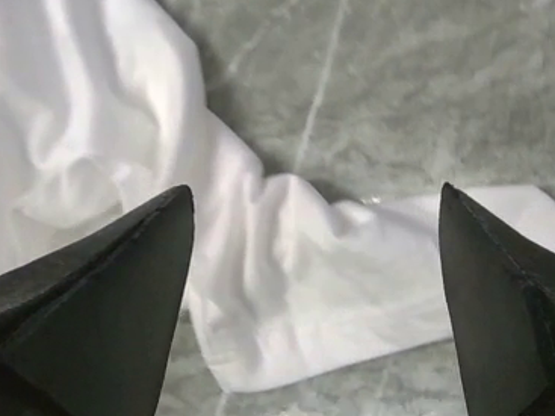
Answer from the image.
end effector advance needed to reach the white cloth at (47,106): 147 mm.
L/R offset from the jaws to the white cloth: Left 161 mm.
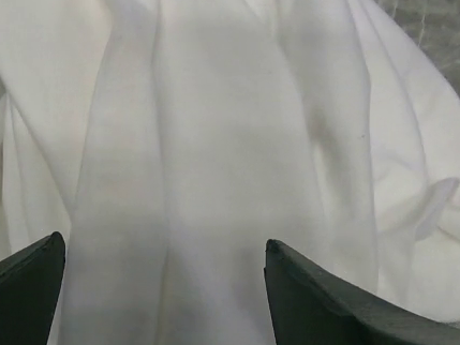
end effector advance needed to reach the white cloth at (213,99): 66 mm.
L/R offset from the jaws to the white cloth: Right 20 mm.
